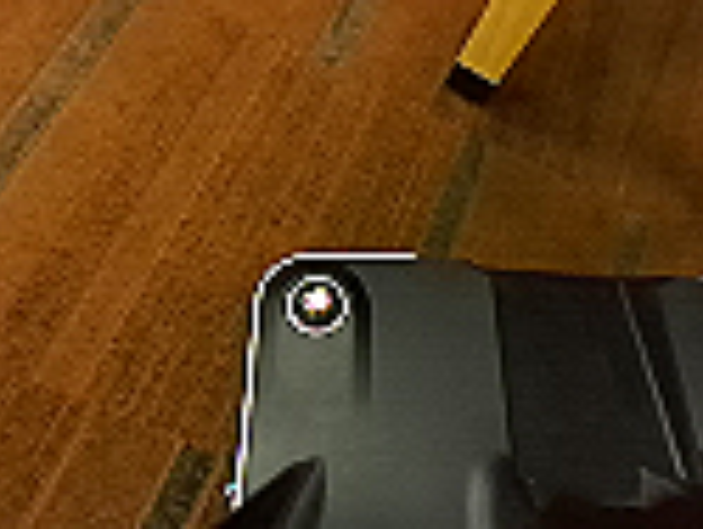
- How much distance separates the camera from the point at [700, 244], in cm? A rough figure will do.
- 89 cm.
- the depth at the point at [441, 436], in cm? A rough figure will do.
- 44 cm.
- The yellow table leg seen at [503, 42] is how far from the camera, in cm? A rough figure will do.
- 76 cm.
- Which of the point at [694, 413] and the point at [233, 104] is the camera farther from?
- The point at [233, 104].
